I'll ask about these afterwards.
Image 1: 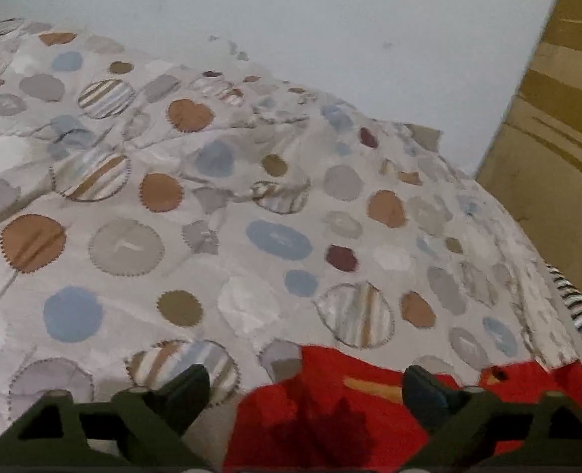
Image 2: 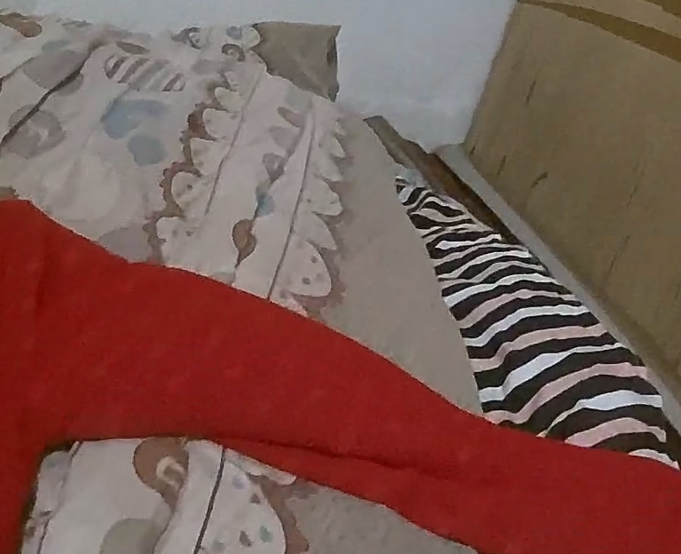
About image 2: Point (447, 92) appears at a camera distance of 54.5 in.
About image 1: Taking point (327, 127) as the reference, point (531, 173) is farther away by 24.4 in.
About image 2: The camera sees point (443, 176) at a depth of 47.6 in.
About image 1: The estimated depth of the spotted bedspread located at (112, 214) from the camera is 13.0 in.
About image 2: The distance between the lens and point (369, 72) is 53.1 in.
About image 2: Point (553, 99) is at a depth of 42.9 in.
